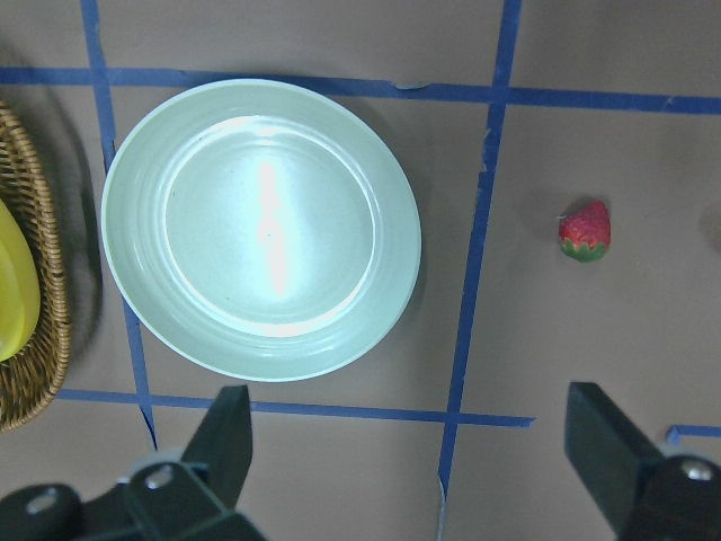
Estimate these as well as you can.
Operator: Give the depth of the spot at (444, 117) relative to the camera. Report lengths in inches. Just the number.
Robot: 12.4
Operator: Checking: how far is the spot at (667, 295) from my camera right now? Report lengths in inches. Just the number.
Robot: 14.1
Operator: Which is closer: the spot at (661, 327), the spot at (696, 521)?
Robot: spot at (696, 521)
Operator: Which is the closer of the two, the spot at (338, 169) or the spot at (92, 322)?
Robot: spot at (338, 169)
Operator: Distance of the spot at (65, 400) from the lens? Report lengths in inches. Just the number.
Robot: 16.1
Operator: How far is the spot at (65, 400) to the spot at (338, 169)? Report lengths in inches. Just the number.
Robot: 11.3
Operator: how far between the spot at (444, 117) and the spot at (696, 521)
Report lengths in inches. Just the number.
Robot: 10.5
